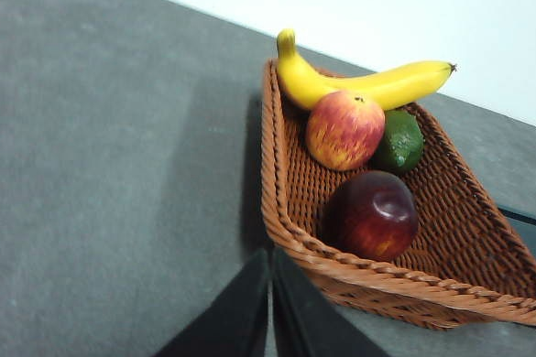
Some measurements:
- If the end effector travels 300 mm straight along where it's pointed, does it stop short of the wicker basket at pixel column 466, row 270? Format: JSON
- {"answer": false}
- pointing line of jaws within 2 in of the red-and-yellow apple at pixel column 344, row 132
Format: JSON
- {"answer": false}
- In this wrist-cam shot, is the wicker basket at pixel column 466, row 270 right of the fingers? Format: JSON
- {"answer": true}
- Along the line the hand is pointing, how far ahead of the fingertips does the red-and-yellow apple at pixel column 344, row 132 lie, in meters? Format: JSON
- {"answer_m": 0.243}
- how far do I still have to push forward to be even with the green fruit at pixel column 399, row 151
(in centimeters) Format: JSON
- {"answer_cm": 26.7}
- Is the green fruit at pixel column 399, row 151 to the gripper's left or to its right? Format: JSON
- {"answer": "right"}
